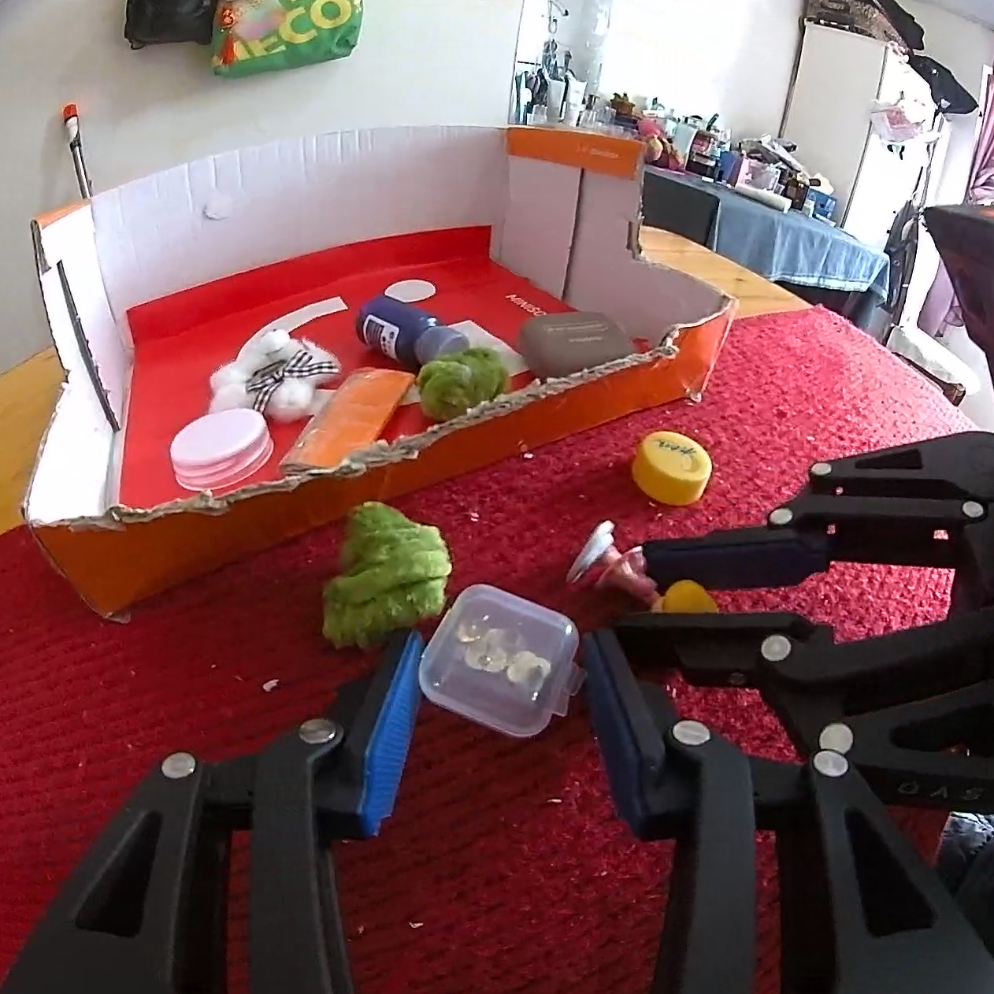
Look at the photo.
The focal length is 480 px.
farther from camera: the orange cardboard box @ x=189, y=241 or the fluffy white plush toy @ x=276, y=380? The orange cardboard box
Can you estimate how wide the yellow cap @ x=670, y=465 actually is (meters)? About 0.028 meters
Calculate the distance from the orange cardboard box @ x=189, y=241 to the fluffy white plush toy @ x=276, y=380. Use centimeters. About 14.2 centimeters
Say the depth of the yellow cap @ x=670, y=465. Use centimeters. About 16.7 centimeters
